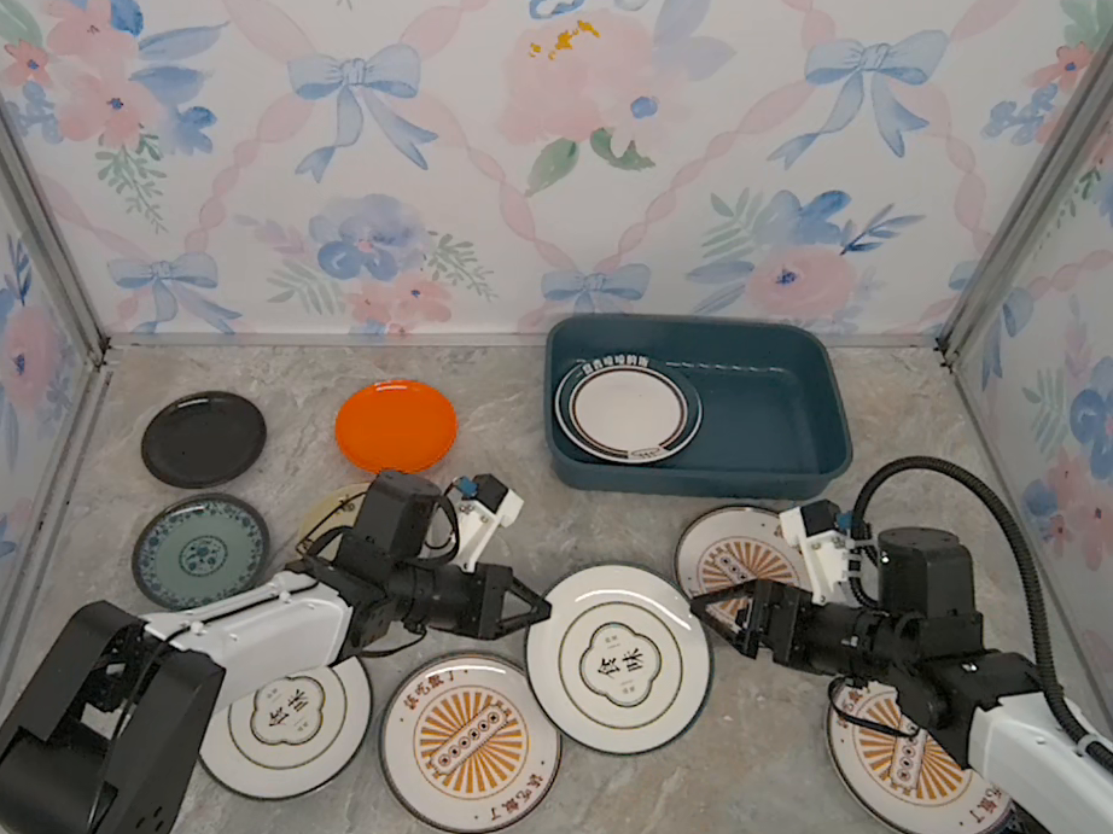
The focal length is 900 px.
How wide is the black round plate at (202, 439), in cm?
15.2
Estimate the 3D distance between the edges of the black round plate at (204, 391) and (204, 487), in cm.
12.4
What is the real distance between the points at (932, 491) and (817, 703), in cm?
33.2
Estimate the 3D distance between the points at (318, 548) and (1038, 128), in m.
0.931
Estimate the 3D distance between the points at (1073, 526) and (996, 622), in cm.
18.1
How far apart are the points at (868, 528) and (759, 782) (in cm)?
28.1
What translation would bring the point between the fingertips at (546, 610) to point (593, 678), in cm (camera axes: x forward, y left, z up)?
-1.6, -4.3, -6.2
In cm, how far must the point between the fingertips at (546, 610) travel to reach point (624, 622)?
7.8
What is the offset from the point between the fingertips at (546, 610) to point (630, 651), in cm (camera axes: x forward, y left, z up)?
-0.4, -8.0, -3.8
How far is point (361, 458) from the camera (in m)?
1.101
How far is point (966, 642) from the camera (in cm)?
66.8
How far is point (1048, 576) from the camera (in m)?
1.065
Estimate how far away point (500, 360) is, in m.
1.218
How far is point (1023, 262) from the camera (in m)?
1.119
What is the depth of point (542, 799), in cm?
83.5
